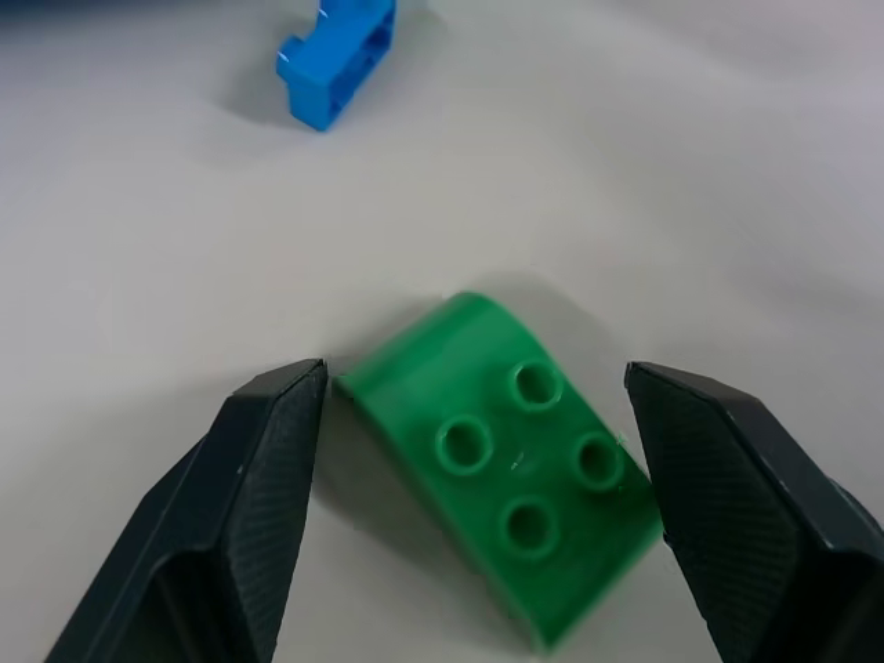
Side to side, the width of the green block at pixel column 532, row 486 is about 3cm.
The overall length of the green block at pixel column 532, row 486 works out to 6cm.
In the real scene, the green block at pixel column 532, row 486 and the blue block at pixel column 323, row 68 are separated by 9cm, point to point.
The distance from the camera to the green block at pixel column 532, row 486 is 9cm.
The distance from the camera to the blue block at pixel column 323, row 68 is 11cm.
